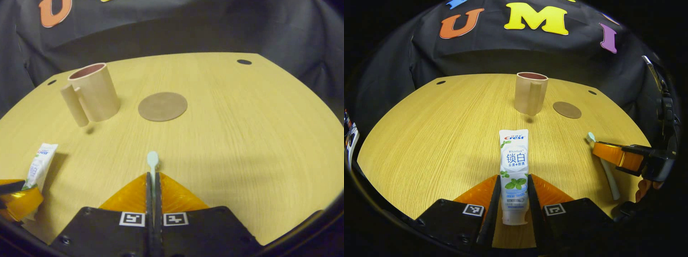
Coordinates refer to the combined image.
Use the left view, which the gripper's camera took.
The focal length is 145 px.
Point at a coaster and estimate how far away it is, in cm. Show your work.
Location: (162, 106)
Endpoints: (138, 107), (187, 107)
Size in pixels = 187 - 138 = 49 px
True size ~ 9.0 cm
Distance from the camera = focal length * true size / size in pixels = 145 * 9.0 / 49 = 26.6 cm
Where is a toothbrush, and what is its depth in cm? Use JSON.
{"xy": [152, 160], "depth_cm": 14.9}
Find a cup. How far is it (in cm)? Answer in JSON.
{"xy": [92, 92], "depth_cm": 20.7}
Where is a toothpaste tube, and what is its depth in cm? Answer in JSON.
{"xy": [41, 163], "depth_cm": 14.0}
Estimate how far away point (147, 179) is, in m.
0.126
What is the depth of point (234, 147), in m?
0.161
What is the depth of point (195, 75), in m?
0.360
